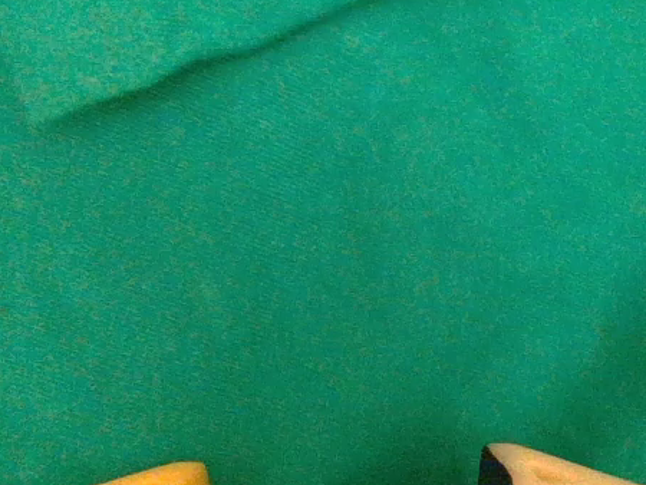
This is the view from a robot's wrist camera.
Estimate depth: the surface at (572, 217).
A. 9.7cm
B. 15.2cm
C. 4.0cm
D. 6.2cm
A
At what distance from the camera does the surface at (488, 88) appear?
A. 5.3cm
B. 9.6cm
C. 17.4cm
B
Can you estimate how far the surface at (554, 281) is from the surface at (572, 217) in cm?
1.2cm.
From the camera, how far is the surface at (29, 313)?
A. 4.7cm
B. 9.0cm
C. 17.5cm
B
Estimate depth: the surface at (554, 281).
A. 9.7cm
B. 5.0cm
A
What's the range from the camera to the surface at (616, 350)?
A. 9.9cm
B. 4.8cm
A
